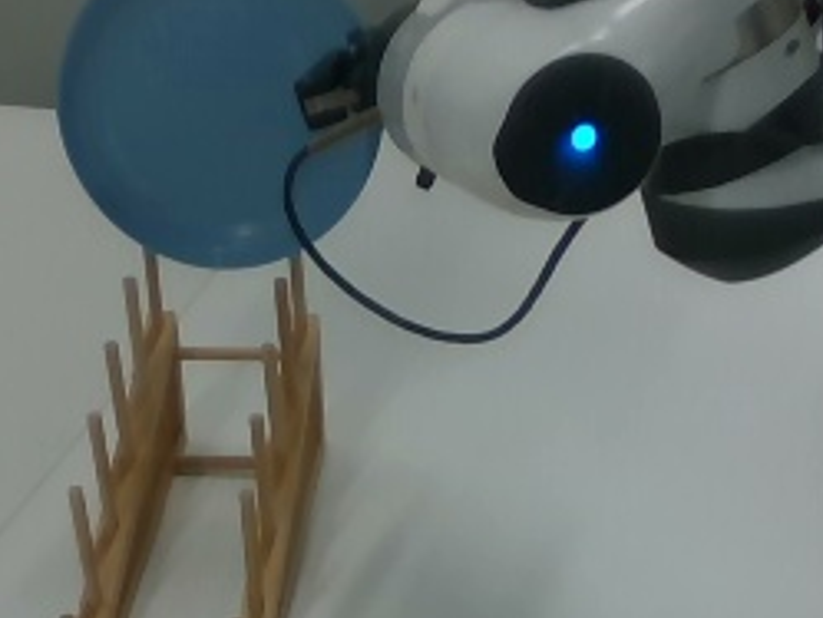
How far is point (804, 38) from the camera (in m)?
0.91
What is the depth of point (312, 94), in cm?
109.7
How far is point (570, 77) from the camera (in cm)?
84.9
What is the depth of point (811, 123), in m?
0.92
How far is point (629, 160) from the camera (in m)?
0.86
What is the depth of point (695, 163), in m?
0.92
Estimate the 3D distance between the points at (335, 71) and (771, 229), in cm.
29.9
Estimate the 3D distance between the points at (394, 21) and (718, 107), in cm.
20.6
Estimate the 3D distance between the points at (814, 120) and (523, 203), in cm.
14.7
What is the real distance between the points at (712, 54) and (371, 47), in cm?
22.2
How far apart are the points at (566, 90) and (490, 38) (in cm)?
6.0
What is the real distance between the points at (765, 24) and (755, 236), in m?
0.10
